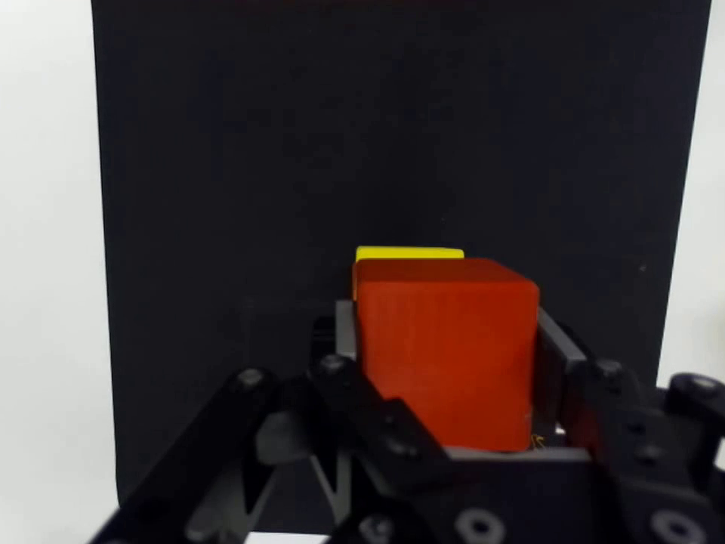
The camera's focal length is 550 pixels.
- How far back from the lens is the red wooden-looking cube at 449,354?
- 15.8 centimeters
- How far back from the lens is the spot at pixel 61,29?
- 33.7 centimeters
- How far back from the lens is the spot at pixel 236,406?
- 11.4 centimeters
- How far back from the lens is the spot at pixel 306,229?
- 35.7 centimeters
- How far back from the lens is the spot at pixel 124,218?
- 35.7 centimeters
